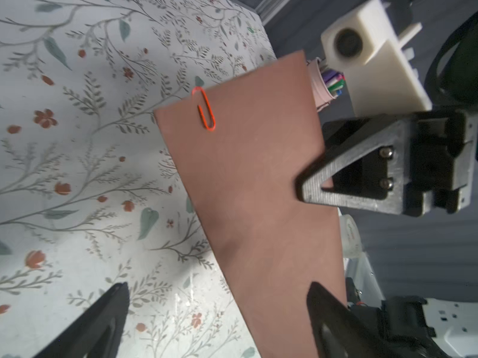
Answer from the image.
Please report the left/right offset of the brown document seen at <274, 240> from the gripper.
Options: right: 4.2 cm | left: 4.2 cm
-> right: 4.2 cm
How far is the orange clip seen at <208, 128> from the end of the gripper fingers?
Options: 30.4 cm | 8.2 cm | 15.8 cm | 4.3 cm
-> 8.2 cm
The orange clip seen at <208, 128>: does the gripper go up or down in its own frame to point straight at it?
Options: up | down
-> up
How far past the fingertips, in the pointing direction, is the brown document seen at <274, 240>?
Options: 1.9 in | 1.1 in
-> 1.9 in
